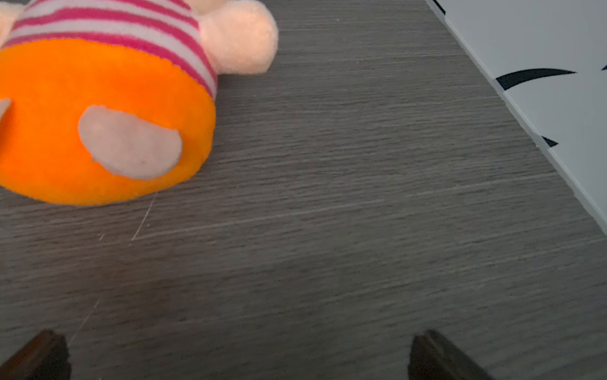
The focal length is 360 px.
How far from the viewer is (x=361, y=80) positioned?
0.244m

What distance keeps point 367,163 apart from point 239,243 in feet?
0.278

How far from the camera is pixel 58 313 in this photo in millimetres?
127

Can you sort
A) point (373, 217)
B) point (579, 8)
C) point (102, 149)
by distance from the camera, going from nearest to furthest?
1. point (102, 149)
2. point (373, 217)
3. point (579, 8)

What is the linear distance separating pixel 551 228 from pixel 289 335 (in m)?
0.159

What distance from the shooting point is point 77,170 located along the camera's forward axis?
104 millimetres

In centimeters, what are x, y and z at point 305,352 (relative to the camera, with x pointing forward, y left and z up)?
(14.8, 0.1, -5.6)

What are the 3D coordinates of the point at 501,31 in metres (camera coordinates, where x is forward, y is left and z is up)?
(0.344, -0.177, 0.136)

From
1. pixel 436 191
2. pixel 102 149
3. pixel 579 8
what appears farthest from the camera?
pixel 579 8

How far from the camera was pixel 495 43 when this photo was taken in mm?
350

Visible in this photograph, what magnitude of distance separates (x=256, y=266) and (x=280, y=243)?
0.015 m

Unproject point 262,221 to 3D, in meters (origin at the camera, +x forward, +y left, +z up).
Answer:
(0.168, 0.020, -0.013)

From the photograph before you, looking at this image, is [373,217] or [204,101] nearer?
[204,101]

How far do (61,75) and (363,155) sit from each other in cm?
15.2

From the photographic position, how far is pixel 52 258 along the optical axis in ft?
0.438

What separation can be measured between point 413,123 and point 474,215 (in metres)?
0.061

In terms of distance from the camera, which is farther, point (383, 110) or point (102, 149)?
point (383, 110)

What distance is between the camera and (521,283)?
19.6 cm

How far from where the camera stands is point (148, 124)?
0.108 m

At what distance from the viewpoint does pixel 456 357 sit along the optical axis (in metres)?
0.093

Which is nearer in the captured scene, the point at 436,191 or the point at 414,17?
the point at 436,191

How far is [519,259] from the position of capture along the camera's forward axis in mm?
203

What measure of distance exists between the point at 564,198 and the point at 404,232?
11.3cm
